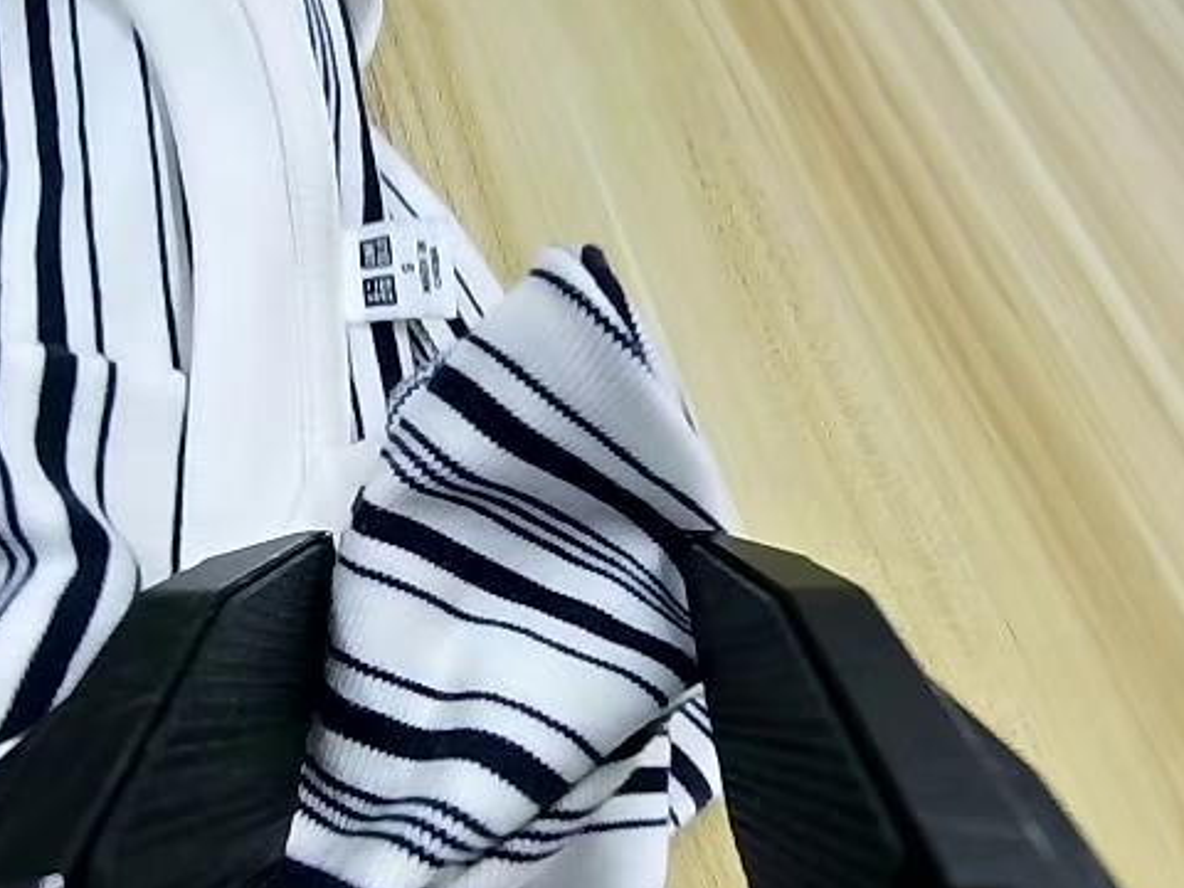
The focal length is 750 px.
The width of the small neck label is 0.8 in.
